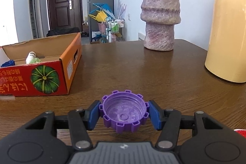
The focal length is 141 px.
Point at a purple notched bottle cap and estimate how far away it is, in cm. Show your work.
Location: (124, 113)
Opposite edges: (100, 112), (147, 111)
Size in the image = sqrt((147 - 100)^2 + (112 - 111)^2) = 47 px
Actual size: about 4.2 cm
Distance = focal length * actual size / size in the image = 141 * 4.2 / 47 = 12.6 cm
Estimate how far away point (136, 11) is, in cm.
144.4
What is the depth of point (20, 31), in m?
2.154
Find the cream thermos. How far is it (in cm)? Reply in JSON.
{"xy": [235, 20], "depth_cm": 21.9}
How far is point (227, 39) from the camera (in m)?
0.249
